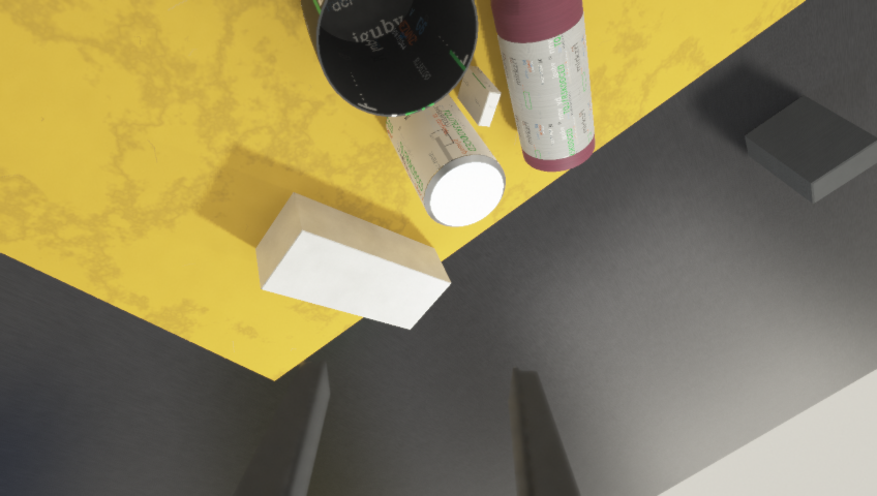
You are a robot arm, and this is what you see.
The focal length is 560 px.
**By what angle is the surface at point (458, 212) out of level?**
0°

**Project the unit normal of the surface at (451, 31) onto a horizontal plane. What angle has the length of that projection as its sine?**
89°

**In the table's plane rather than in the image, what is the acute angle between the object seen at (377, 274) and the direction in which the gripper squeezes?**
37°

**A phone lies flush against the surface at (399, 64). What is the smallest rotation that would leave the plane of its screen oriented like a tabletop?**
87°

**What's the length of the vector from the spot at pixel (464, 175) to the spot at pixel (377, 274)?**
17 centimeters

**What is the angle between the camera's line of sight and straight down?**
46°

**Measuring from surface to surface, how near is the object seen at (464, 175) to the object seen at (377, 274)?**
9 centimeters

